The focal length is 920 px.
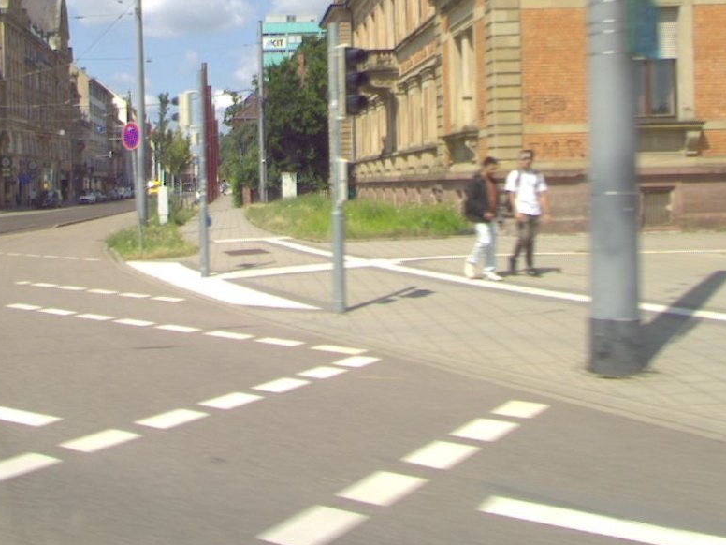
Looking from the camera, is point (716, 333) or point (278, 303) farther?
point (278, 303)

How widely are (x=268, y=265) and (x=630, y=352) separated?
995 cm

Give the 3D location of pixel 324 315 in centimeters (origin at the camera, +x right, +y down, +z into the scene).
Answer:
(-50, 49, 1132)

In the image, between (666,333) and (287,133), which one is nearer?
(666,333)

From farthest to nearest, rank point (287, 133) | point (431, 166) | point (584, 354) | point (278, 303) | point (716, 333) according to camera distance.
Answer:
point (287, 133), point (431, 166), point (278, 303), point (716, 333), point (584, 354)

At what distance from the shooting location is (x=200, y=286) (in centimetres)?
1443

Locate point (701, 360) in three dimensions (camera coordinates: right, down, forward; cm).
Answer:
(284, 70, 855)

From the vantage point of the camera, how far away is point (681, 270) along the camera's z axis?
14.6 m

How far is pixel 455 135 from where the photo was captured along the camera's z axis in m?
25.2

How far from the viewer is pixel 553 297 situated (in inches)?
481

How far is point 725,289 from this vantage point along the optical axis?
40.9 feet

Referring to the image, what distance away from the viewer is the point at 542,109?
22534 millimetres

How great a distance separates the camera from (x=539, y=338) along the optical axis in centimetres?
956

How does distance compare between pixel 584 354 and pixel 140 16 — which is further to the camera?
pixel 140 16

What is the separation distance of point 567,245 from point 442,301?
9.05 metres

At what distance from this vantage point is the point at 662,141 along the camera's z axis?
23.1 m

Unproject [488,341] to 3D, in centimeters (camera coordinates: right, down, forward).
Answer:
(120, 64, 949)

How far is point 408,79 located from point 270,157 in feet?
111

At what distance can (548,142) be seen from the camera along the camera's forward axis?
22.6 metres

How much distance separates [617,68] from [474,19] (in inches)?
662

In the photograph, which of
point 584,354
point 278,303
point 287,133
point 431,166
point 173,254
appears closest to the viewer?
point 584,354

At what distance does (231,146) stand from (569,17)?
177 ft

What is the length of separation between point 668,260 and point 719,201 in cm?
816
